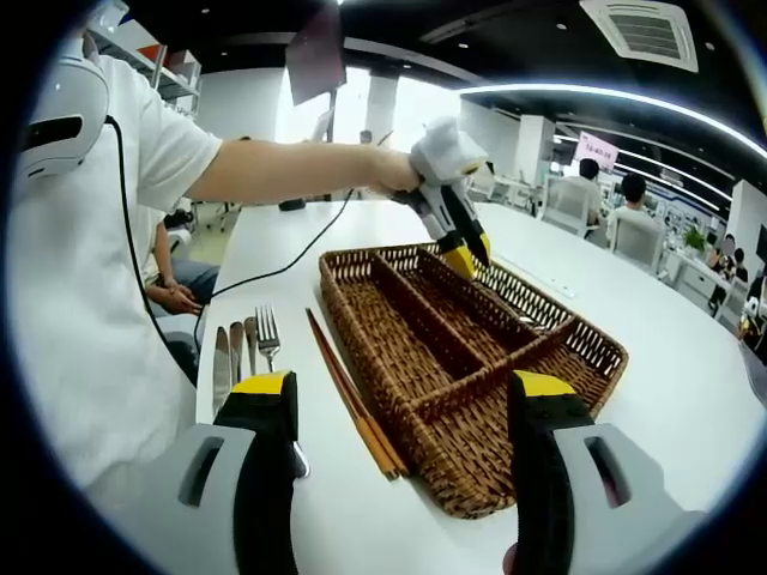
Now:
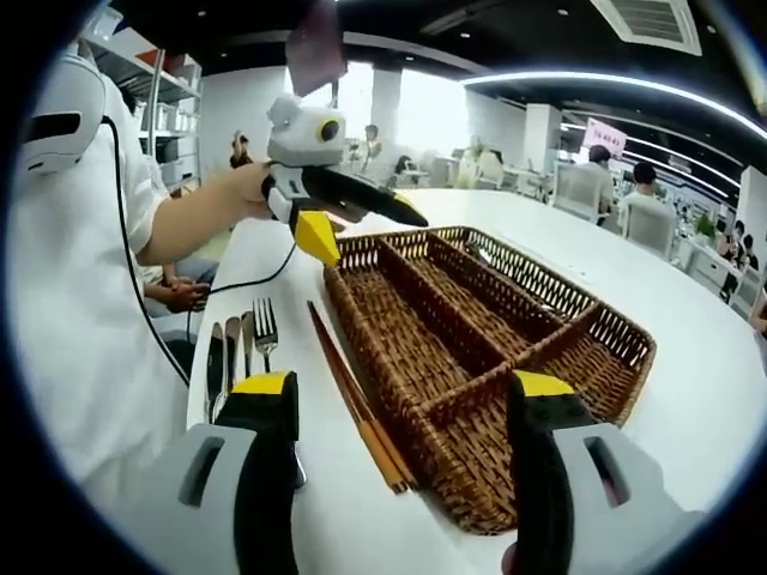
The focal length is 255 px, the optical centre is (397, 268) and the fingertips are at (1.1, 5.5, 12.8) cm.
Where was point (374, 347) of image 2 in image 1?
[370, 353]
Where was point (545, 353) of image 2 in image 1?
[522, 362]
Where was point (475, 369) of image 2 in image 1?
[457, 373]
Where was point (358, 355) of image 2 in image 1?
[355, 359]
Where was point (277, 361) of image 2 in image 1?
[279, 364]
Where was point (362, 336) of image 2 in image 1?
[359, 342]
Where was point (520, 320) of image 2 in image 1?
[500, 331]
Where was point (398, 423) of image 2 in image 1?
[390, 420]
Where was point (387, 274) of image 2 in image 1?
[379, 286]
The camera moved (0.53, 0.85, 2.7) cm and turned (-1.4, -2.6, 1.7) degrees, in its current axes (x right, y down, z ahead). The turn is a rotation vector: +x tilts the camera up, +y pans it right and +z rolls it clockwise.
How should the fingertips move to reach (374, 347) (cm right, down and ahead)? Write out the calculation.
Match in image 1: (370, 353)
Lens distortion: small
With the camera's turn undone = (370, 353) rotated by (1.4, 2.6, -1.7) degrees = (384, 346)
Shift in x = 384 - 374 = 10 px
Pixels from centre = 384 - 397 = -13 px
Depth = (focal length · move right - pixels from centre · move ahead) / shift = (255 · 0.53 - (-13) · 2.7) / 10 = (135.15 - (-35.1)) / 10 = 170.25 / 10 = 17.0 cm
Right of the camera ≈ -1.6 cm
Down from the camera ≈ 5.6 cm
From the fingertips = (right, down, depth) - fingertips = (-1.6, 5.6, 17.0) - (1.1, 5.5, 12.8) = (-2.7, 0.1, 4.2) cm
Is that point where the fingertips would close? no
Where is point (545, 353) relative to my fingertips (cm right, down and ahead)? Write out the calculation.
Match in image 1: (522, 362)
Lens distortion: too large to triangulate
Depth by eye ≈ 18.3 cm
Right of the camera ≈ 12.8 cm
Down from the camera ≈ 7.4 cm
From the fingertips = (right, down, depth) - fingertips = (12.8, 7.4, 18.3) - (1.1, 5.5, 12.8) = (11.7, 1.9, 5.5) cm
Is that point where the fingertips would close? no
